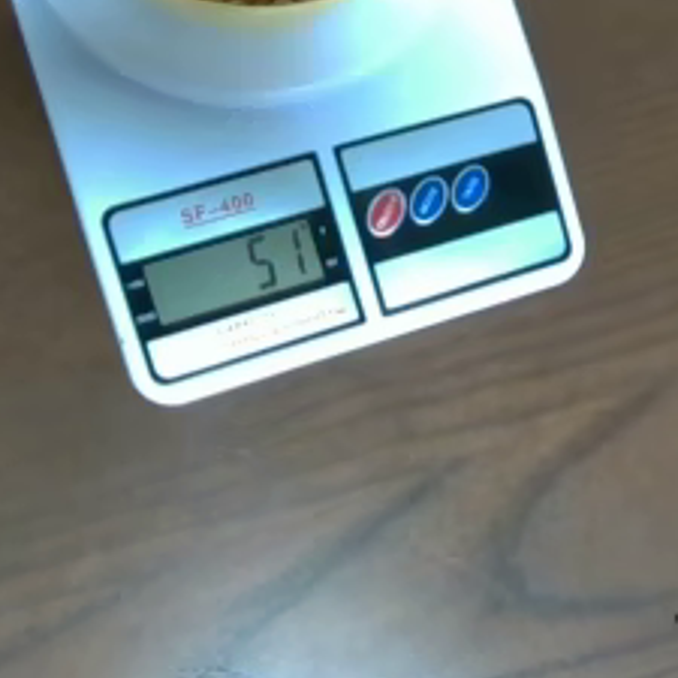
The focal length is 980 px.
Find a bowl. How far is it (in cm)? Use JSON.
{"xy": [233, 55], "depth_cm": 26.3}
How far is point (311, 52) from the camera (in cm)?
27.3
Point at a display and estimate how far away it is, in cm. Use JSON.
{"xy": [266, 263], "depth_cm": 30.4}
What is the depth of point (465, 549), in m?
0.33
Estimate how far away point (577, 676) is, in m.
0.33
